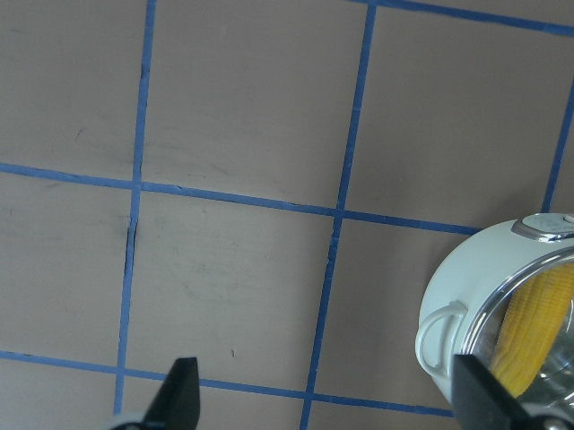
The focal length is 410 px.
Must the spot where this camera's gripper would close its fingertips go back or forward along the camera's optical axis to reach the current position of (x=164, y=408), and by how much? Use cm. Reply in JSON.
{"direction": "back", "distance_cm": 4.7}

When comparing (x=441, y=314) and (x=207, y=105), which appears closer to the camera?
(x=441, y=314)

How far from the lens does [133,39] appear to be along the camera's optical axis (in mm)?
460

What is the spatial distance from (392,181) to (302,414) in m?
0.317

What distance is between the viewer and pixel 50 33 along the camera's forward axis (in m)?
0.459

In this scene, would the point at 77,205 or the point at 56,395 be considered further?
the point at 56,395

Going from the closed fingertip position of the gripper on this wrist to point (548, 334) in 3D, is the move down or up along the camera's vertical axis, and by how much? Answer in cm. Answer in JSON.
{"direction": "down", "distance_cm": 6.2}

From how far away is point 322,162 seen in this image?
482 millimetres

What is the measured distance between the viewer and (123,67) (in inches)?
18.30

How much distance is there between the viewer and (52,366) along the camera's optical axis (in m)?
0.523

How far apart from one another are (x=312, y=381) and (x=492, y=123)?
0.379 m

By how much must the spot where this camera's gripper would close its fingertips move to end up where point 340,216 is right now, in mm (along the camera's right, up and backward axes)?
(47, 56, -331)

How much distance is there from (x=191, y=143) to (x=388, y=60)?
24.2cm

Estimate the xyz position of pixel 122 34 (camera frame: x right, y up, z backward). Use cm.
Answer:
(-18.7, 20.0, -45.9)

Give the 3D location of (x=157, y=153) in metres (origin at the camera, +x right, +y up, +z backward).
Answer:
(-0.154, 0.070, -0.480)

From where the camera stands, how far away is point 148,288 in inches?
19.91

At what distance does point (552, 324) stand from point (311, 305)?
0.254 meters

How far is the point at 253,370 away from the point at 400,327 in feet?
0.629

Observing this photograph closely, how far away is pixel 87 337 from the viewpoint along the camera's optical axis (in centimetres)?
51.6

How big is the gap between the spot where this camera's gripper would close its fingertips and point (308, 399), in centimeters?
40.9

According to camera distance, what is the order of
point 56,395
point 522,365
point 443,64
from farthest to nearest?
point 56,395
point 443,64
point 522,365

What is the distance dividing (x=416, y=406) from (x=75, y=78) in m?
0.571

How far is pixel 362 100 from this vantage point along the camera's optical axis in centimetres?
47.0

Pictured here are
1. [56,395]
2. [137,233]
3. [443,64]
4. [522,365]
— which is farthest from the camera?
[56,395]

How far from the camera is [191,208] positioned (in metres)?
0.490

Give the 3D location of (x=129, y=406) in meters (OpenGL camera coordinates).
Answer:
(-0.207, -0.247, -0.531)

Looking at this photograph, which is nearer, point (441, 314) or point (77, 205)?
point (441, 314)
